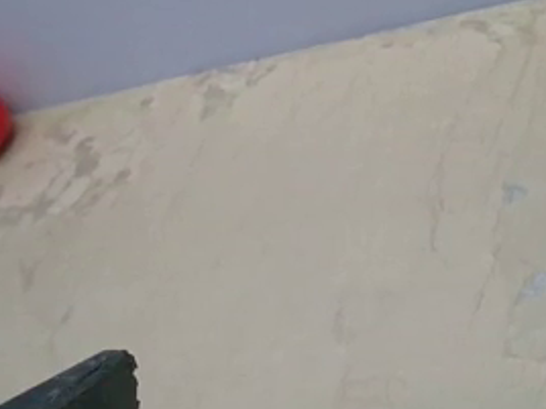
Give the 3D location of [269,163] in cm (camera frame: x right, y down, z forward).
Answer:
(-0.1, -3.0, 60.5)

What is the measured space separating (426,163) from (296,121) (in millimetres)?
124

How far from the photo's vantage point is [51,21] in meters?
0.703

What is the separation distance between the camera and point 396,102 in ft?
1.917

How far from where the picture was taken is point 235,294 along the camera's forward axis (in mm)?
544

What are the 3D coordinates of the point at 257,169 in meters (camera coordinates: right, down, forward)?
(-0.010, -0.025, 0.606)

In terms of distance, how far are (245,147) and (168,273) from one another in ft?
0.382

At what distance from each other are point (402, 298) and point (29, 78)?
0.442 meters

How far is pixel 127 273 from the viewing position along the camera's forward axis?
602 mm

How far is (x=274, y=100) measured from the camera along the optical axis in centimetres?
64.5

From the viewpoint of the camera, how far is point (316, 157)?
58.7 centimetres

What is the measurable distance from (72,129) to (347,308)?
1.175ft

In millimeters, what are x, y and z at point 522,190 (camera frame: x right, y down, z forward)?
(156, -9, 489)

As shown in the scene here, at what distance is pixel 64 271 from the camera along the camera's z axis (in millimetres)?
635

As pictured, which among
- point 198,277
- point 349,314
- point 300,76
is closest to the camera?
point 349,314

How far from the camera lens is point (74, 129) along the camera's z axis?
0.745 meters

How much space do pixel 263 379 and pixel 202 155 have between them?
215 millimetres

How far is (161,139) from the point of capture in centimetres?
67.9

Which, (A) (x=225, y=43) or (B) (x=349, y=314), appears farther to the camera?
(A) (x=225, y=43)

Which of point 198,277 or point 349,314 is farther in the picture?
point 198,277

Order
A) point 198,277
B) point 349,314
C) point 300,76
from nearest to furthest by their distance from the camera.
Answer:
point 349,314, point 198,277, point 300,76

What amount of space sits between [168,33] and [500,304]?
37.9 centimetres
